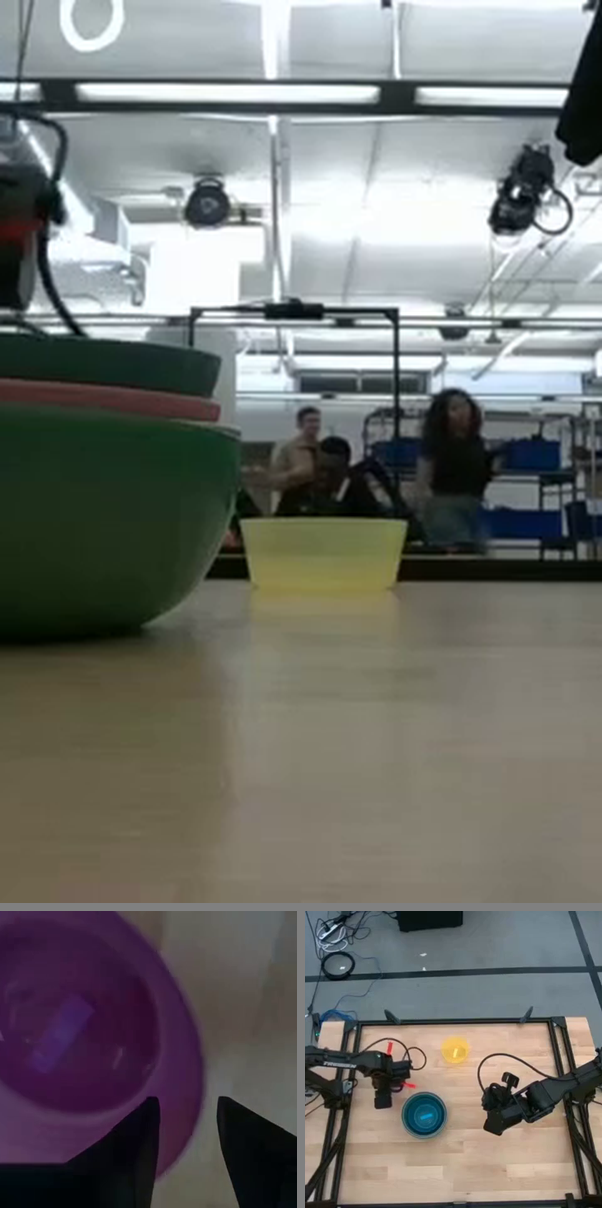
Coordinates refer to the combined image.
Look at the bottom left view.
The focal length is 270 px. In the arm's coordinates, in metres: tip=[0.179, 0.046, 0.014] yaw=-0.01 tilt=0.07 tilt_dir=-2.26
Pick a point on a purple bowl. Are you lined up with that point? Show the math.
Purple bowl: at (59, 1035)
Going straight down, the gripper lands at: (191, 1085)
Error right in the image: about -0.060 m
Error up in the image: about 0.024 m
Image right, in the arm's axes = (cos(yaw), sin(yaw)) = (cos(-0.01), sin(-0.01)) = (1.000, -0.010)
Image up, in the arm's axes = (-sin(yaw), cos(yaw)) = (0.010, 1.000)
Move = error right * image right + error up * image up = -0.060 * (1.000, -0.010) + 0.024 * (0.010, 1.000) = (-0.060, 0.025) m
New position = tip + move = (0.179, 0.046) + (-0.060, 0.025) = (0.119, 0.071) m
Distance to move = sqrt((-0.060)^2 + 0.025^2) = 0.065 m
Lined up (within 0.02 m)? 0.065 >= 0.02, so no
